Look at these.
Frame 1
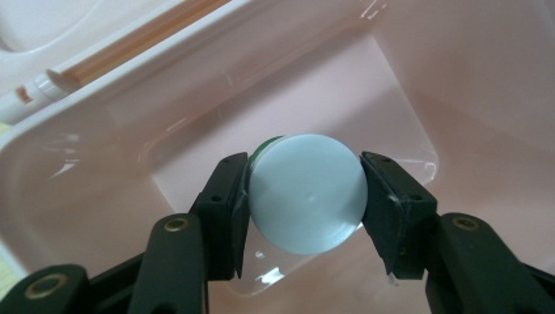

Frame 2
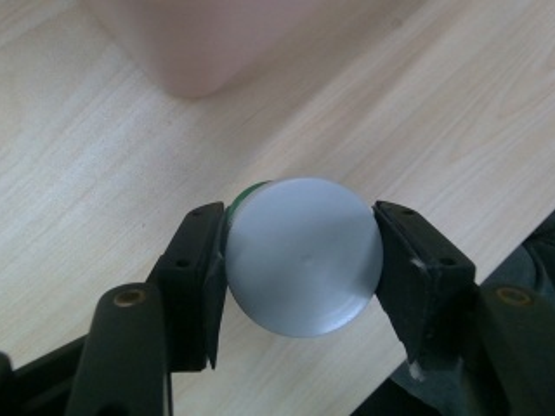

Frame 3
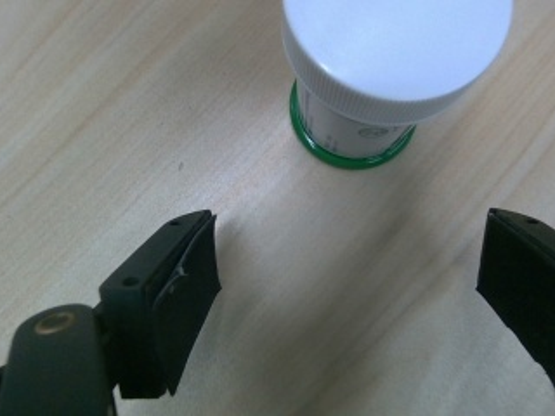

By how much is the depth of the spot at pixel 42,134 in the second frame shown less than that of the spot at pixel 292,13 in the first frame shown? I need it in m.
0.034 meters
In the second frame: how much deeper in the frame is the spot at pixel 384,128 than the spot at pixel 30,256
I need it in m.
0.034 meters
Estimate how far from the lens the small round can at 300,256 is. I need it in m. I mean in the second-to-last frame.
0.082 meters
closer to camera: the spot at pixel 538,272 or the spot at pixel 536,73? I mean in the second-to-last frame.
The spot at pixel 536,73
